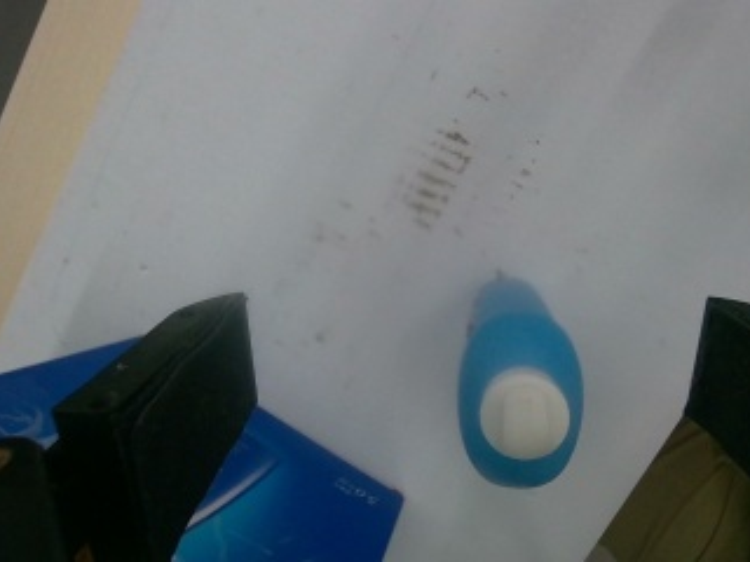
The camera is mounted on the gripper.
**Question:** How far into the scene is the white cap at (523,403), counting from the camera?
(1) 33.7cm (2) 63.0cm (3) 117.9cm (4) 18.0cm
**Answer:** 4

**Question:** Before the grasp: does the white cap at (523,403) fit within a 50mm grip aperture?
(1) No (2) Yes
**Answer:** 2

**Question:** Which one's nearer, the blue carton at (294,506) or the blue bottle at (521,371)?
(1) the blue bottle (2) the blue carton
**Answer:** 1

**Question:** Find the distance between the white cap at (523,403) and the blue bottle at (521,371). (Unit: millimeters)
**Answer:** 15mm

